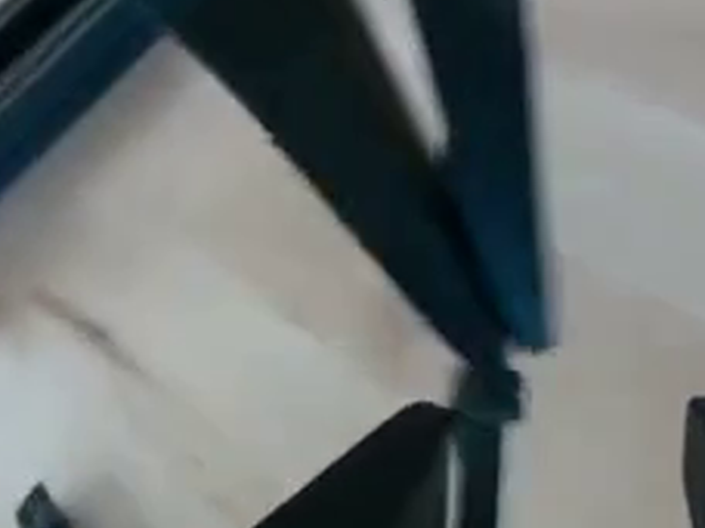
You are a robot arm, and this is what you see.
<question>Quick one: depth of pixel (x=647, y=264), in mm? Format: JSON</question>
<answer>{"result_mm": 203}</answer>
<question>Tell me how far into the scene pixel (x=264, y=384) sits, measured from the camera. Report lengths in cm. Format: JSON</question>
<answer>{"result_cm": 24.1}</answer>
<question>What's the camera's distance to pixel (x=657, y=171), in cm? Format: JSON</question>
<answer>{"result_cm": 21.6}</answer>
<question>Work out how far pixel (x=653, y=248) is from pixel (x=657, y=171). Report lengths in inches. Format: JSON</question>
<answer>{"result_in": 0.8}</answer>
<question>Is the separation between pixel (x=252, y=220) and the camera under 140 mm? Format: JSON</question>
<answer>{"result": false}</answer>
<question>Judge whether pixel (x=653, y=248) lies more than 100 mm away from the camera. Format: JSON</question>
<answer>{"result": true}</answer>
